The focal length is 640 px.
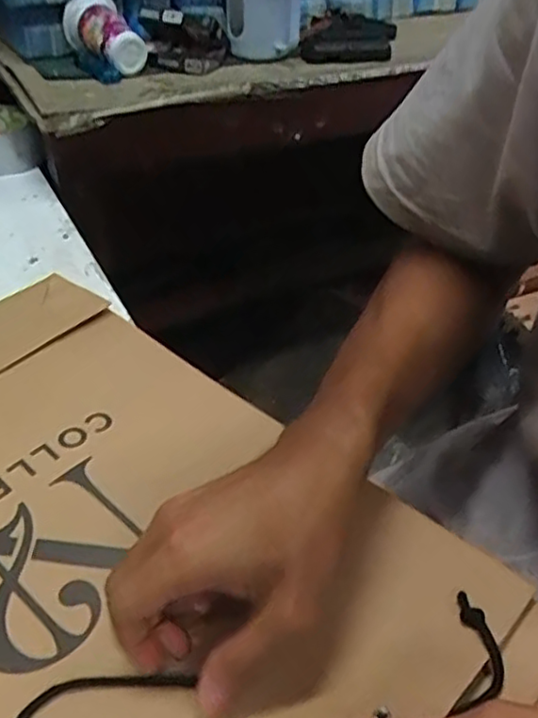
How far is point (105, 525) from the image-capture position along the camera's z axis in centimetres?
36.5

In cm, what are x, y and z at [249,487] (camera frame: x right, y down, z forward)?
(-0.9, 6.0, 29.4)

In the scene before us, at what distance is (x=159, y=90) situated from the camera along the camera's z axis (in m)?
0.72

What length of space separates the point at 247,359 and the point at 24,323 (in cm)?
105.1

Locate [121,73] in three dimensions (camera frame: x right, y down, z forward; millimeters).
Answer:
(-164, -315, 743)

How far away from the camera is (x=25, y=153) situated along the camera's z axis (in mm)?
750

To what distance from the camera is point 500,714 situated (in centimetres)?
23.7

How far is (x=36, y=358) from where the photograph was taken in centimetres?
46.7

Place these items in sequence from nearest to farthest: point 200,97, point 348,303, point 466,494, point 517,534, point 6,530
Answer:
point 6,530 < point 517,534 < point 466,494 < point 200,97 < point 348,303

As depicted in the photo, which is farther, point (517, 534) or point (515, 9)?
point (517, 534)

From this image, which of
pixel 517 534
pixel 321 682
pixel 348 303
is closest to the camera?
pixel 321 682

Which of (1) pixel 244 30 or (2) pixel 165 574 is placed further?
(1) pixel 244 30

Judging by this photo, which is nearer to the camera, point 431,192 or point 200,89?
point 431,192

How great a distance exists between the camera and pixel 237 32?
84.1 centimetres

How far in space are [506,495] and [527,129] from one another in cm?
25.6

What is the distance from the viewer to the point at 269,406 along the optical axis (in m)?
1.47

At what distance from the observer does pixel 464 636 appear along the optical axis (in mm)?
318

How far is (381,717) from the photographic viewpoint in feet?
0.92

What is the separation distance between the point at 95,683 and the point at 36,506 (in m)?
0.12

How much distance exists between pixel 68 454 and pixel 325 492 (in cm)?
18.8

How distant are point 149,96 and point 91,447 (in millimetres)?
443

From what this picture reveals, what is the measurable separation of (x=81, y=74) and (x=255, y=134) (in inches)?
8.09

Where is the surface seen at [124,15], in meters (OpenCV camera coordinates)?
(-0.177, -0.418, 0.828)
